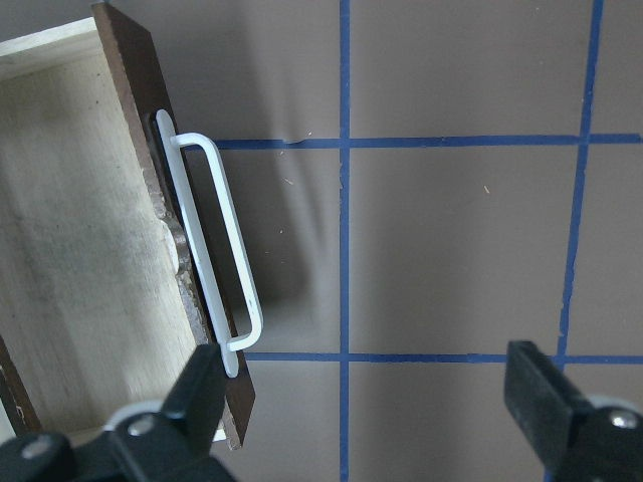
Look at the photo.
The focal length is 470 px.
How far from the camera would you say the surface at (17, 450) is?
9.2 centimeters
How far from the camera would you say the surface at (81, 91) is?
36.6 centimeters
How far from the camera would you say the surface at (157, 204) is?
31.5 centimeters
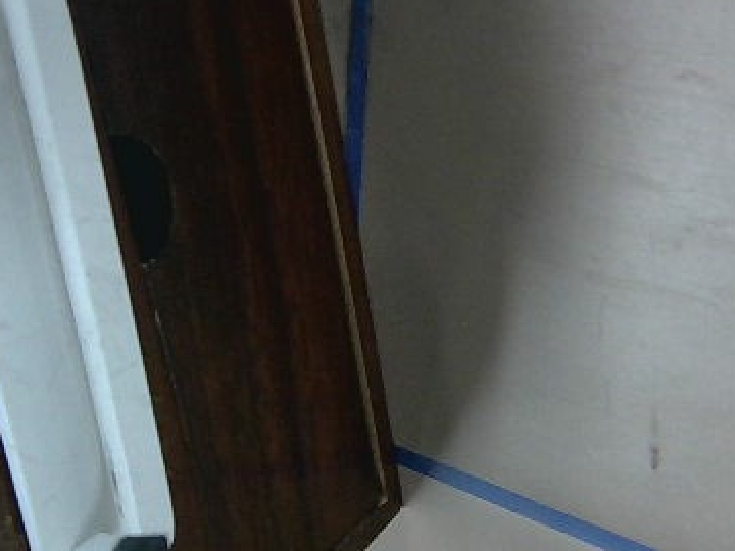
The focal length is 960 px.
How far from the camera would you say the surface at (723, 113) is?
29.6 centimeters
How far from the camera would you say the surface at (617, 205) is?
32.3 centimeters
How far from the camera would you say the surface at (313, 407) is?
35.9 centimeters
